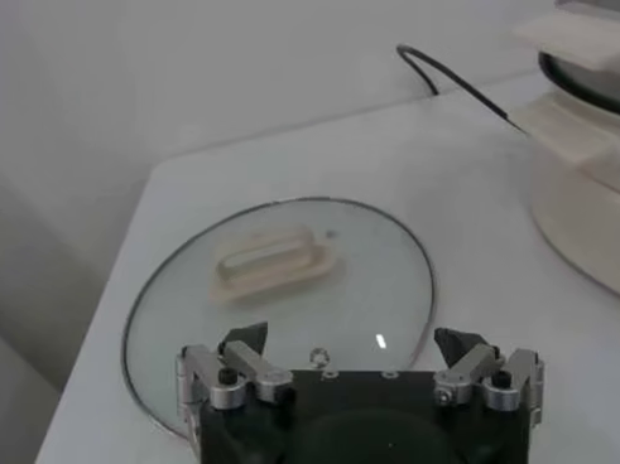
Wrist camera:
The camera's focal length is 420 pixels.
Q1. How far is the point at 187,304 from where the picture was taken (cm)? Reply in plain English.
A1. The point at 187,304 has a depth from the camera of 39.1 centimeters.

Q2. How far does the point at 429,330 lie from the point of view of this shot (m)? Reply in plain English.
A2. The point at 429,330 lies at roughly 0.321 meters from the camera.

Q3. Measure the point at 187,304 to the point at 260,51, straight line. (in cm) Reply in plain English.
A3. The segment joining the point at 187,304 and the point at 260,51 has a length of 37.8 centimeters.

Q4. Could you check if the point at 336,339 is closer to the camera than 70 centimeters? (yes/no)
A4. Yes.

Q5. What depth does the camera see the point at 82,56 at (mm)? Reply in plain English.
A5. The point at 82,56 has a depth from the camera of 563 millimeters.

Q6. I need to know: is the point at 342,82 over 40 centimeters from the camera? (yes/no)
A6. Yes.

